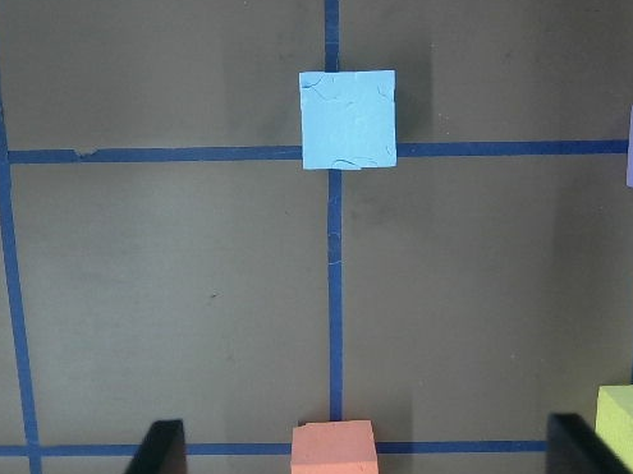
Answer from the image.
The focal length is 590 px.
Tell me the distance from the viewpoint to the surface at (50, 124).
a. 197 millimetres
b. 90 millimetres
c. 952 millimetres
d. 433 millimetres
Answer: d
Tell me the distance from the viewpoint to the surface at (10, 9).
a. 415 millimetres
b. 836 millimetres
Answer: a
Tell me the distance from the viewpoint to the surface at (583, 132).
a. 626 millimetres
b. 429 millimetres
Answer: b
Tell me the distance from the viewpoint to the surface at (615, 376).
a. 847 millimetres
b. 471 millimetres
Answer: b
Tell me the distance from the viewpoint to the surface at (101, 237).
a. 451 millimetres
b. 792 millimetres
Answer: a
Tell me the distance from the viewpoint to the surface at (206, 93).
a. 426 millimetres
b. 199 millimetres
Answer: a
